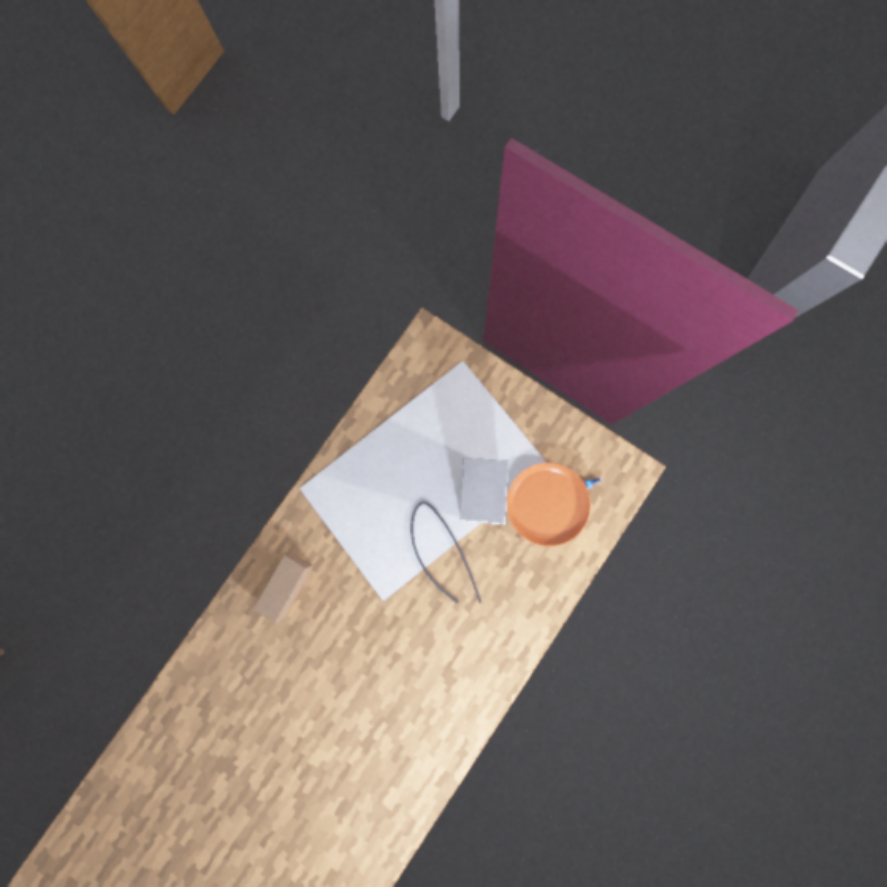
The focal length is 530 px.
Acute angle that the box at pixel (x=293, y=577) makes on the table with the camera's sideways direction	61 deg
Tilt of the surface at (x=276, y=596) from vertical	90 deg
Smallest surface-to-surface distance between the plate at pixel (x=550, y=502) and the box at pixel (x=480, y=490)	15 mm
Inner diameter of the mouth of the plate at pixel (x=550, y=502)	143 mm
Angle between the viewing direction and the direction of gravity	8 deg
